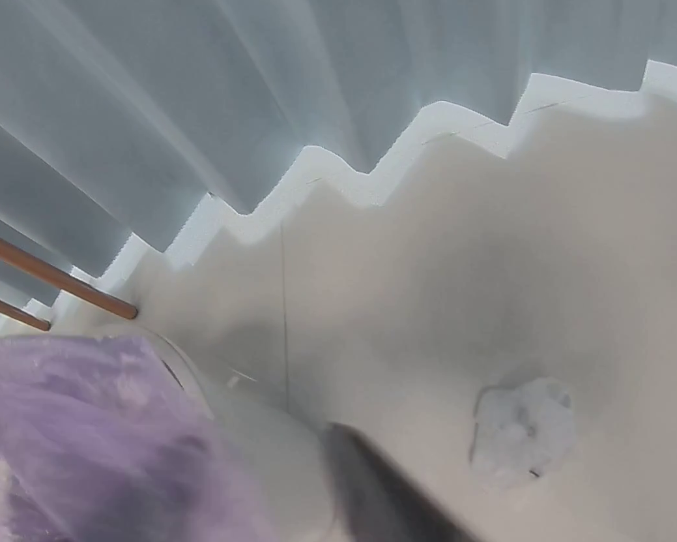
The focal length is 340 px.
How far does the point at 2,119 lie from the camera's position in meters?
0.268

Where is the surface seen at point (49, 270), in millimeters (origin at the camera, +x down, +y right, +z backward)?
(0, -436, -400)

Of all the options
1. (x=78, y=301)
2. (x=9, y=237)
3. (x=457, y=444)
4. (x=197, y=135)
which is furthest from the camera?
(x=78, y=301)

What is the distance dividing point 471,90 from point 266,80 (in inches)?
11.23

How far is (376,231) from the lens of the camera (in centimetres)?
47.0

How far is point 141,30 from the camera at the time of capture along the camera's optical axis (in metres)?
0.266

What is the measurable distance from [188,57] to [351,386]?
16.57 inches

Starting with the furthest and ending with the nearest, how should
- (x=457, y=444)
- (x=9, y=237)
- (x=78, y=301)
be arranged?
1. (x=78, y=301)
2. (x=9, y=237)
3. (x=457, y=444)

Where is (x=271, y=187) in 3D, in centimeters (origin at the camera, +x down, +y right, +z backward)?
(-13.0, -10.2, -51.3)

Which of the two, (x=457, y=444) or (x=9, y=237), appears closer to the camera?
(x=457, y=444)

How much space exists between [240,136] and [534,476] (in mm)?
486

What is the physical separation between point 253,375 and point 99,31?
0.433 meters

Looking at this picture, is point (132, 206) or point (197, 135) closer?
point (197, 135)

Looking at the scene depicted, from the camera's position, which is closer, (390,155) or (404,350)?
(404,350)

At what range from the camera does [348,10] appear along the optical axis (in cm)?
30.9

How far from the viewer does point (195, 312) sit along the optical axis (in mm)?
505

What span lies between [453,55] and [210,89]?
32.1 cm

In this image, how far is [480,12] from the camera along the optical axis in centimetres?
32.7

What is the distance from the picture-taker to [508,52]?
35.2 cm

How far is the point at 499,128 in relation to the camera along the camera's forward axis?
48.5 centimetres

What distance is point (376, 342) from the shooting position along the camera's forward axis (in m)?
0.395

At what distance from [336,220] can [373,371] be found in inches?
8.96

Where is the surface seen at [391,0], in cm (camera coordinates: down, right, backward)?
(-32.5, 7.9, -35.1)
